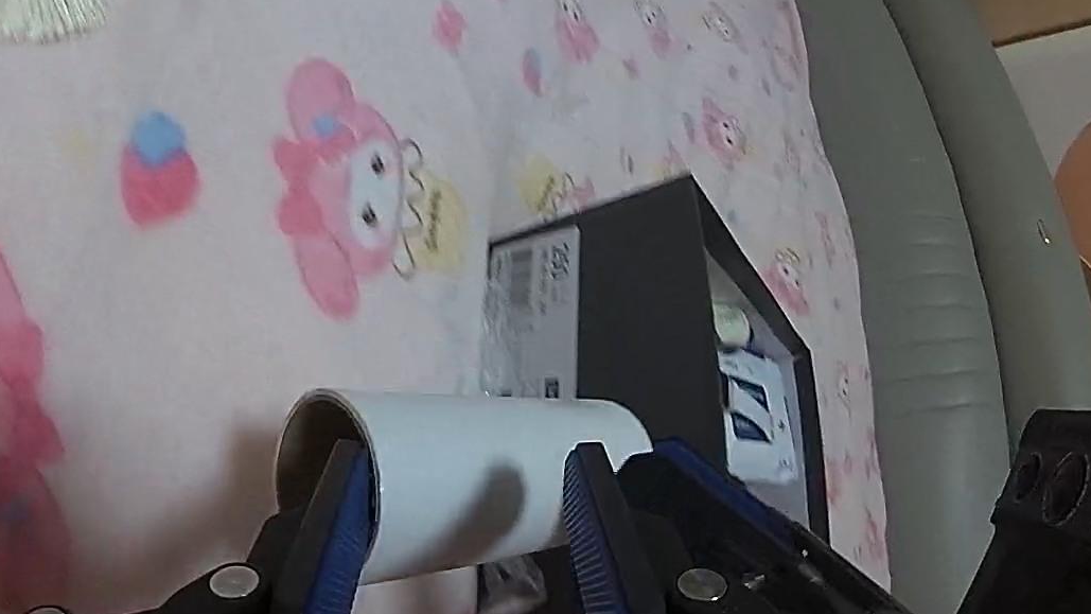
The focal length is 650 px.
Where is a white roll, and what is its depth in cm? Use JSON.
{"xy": [465, 472], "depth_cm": 13.1}
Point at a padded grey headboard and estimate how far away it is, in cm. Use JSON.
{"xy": [978, 318], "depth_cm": 79.6}
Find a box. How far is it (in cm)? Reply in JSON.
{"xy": [601, 304], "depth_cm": 26.7}
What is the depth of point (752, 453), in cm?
39.0
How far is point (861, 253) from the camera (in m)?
0.884
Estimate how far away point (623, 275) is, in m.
0.265
